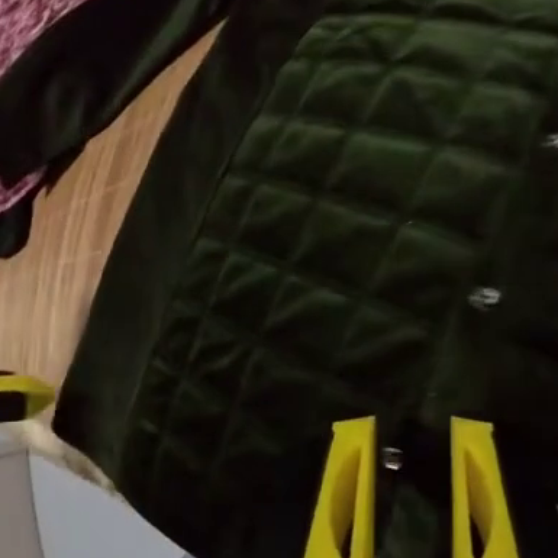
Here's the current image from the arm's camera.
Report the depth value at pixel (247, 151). Around 28.9 cm
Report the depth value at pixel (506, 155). Around 18.0 cm
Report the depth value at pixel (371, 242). Around 21.2 cm
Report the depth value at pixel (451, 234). Around 18.7 cm
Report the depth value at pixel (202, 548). Around 25.8 cm
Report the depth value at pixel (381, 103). Around 23.2 cm
